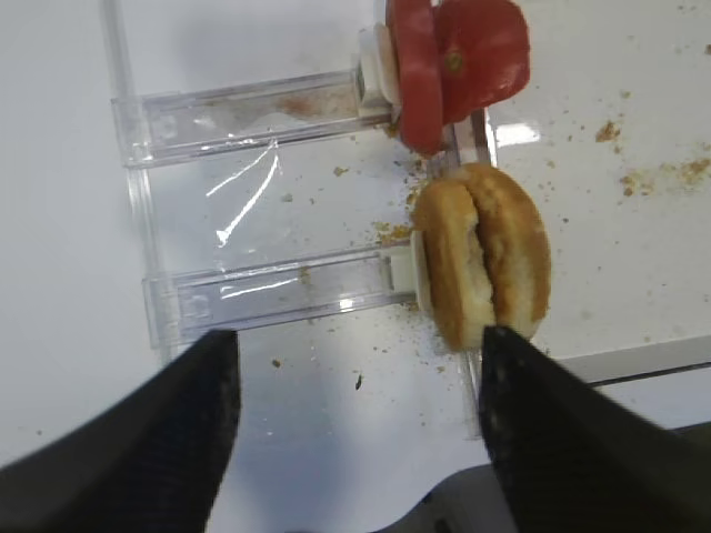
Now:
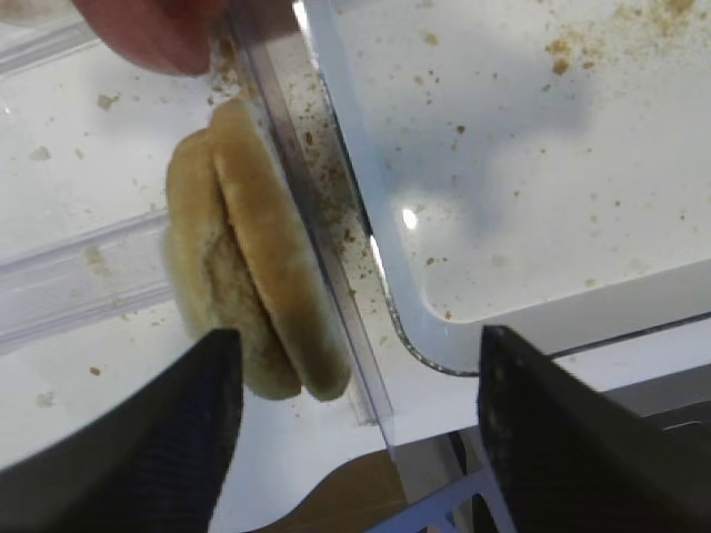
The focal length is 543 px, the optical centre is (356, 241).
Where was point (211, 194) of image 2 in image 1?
[473, 201]
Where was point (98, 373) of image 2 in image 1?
[278, 365]
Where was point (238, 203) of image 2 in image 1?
[506, 198]
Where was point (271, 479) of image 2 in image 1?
[391, 482]
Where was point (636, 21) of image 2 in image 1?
[672, 173]
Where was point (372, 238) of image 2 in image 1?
hidden
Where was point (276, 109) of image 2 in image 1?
hidden
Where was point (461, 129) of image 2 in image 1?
[566, 220]
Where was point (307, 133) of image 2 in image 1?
hidden
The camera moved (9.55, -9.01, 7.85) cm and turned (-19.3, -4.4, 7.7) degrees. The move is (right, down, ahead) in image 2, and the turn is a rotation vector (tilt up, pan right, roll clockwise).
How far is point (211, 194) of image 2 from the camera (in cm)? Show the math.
Match in image 1: (473, 201)
Lens distortion: small
Corrected for the turn = (473, 201) rotated by (19.3, 4.4, -7.7) degrees = (510, -19)
Disparity in x = 510 - 211 = 299 px
Pixels from centre = 510 - 356 = 154 px
Depth = (focal length × move right - pixels from centre × move ahead) / disparity = (543 × 9.55 - 154 × 7.85) / 299 = (5185.65 - 1208.9) / 299 = 3976.75 / 299 = 13.3 cm
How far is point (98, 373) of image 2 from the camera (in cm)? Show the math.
Match in image 1: (278, 365)
Lens distortion: small
Corrected for the turn = (278, 365) rotated by (19.3, 4.4, -7.7) degrees = (326, 186)
Disparity in x = 326 - 98 = 228 px
Pixels from centre = 326 - 356 = -30 px
Depth = (focal length × move right - pixels from centre × move ahead) / disparity = (543 × 9.55 - (-30) × 7.85) / 228 = (5185.65 - (-235.5)) / 228 = 5421.15 / 228 = 23.8 cm
